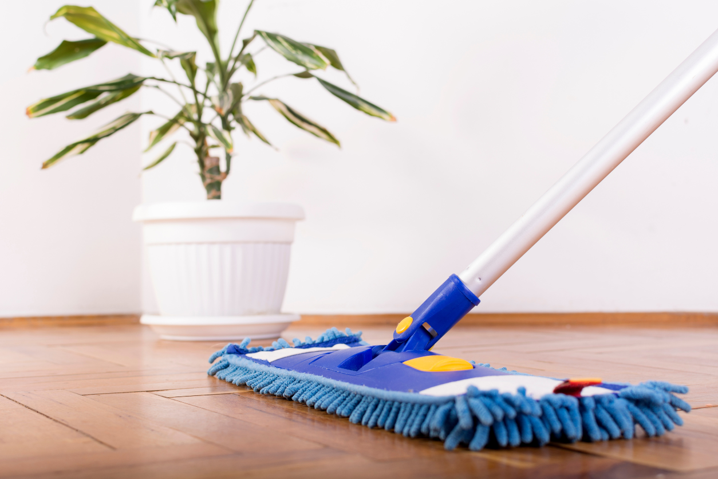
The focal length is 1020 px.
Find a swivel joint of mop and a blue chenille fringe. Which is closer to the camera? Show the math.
Swivel joint of mop: pixel (434, 317), depth ≈ 88.2 cm
Blue chenille fringe: pixel (458, 411), depth ≈ 73.2 cm
Compare the depths: 73.2 < 88.2
Closer: blue chenille fringe
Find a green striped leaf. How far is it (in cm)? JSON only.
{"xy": [82, 96], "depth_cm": 142.8}
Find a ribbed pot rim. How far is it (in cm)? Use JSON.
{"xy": [217, 209], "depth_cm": 140.1}
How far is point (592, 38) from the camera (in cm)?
176.2
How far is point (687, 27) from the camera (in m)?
1.726
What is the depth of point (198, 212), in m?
1.401
